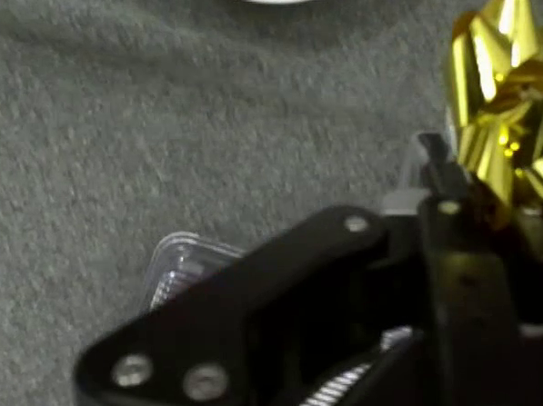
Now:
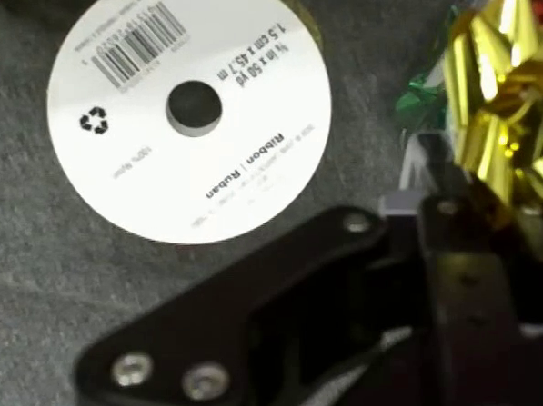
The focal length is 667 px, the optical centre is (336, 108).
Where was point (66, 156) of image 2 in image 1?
out of view
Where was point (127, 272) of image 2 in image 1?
[208, 37]
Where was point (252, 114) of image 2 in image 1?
out of view
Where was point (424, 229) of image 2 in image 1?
on the gripper
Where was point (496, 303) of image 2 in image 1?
on the gripper
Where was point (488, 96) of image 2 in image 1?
moved
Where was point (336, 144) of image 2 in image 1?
out of view
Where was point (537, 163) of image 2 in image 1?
moved
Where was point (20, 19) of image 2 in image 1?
out of view
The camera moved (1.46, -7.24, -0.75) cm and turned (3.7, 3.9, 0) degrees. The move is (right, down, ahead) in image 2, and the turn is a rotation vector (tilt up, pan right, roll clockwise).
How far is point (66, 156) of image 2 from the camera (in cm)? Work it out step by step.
Match in image 1: out of view, so can't triangulate
Estimated depth: about 23.4 cm
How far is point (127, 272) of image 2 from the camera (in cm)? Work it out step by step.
Match in image 1: (208, 37)
Lens distortion: small
With the camera's turn undone = (208, 37) rotated by (-3.7, -3.9, 0) degrees = (161, 80)
Parallax in y = 80 - 272 = -192 px
Pixels from centre = 80 - 108 = -28 px
Depth = (focal length * move down - pixels from centre * move ahead) / parallax = (667 * (-7.24) - (-28) * (-0.75)) / (-192) = (-4829.08 - 21) / (-192) = -4850.08 / (-192) = 25.3 cm
